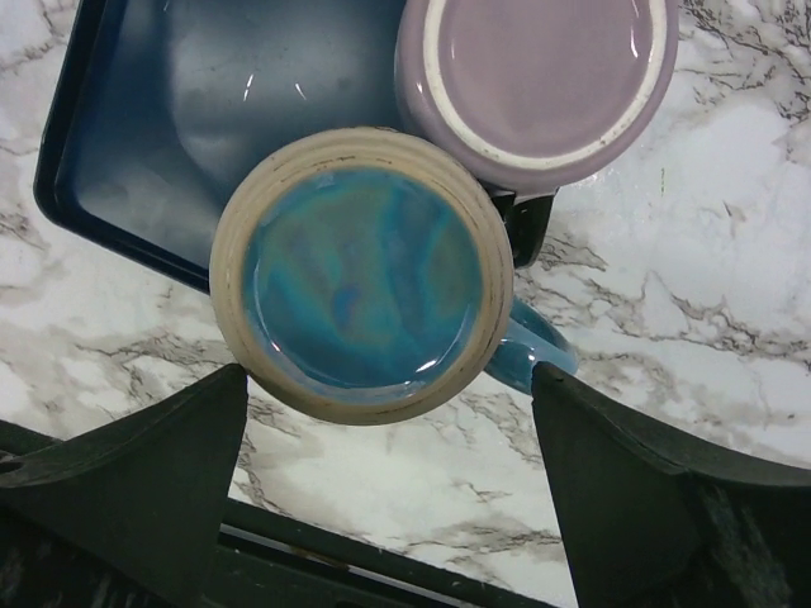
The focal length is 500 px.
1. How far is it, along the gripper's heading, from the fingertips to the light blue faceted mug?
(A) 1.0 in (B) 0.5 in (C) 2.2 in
(B) 0.5 in
